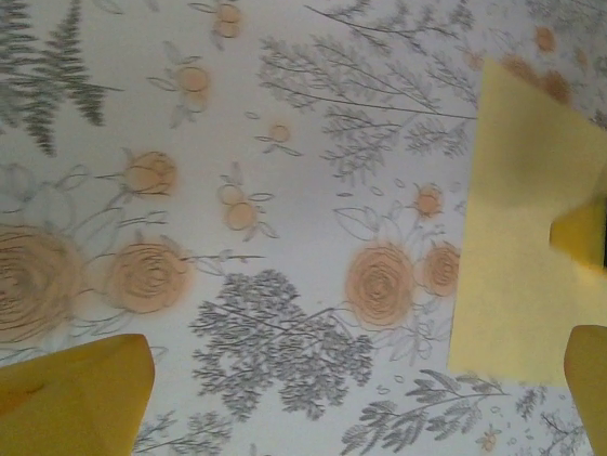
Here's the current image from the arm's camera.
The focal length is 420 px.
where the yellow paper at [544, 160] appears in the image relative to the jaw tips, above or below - above
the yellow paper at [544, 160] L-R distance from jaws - 132 mm to the right
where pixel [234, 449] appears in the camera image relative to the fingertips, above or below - below
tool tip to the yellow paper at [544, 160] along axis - 203 mm
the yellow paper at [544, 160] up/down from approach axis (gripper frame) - 33 mm down
